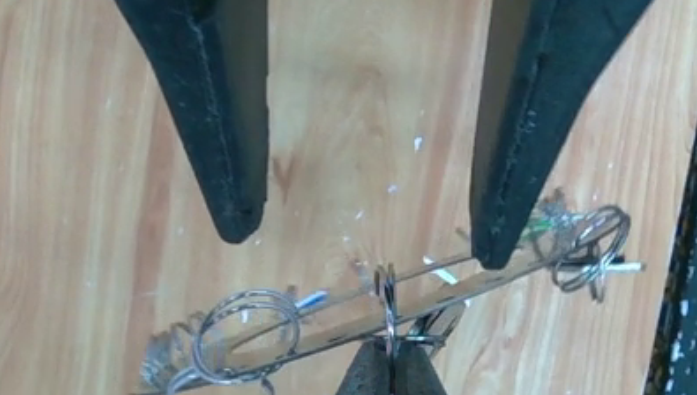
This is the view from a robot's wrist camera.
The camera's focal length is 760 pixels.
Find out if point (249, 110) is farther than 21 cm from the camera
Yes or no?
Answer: no
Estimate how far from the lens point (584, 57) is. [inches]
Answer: around 3.6 in
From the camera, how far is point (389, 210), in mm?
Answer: around 392 mm
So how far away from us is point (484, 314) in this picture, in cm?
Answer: around 38.8 cm
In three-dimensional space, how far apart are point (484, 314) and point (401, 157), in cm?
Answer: around 9.1 cm
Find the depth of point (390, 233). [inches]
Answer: around 15.4 in
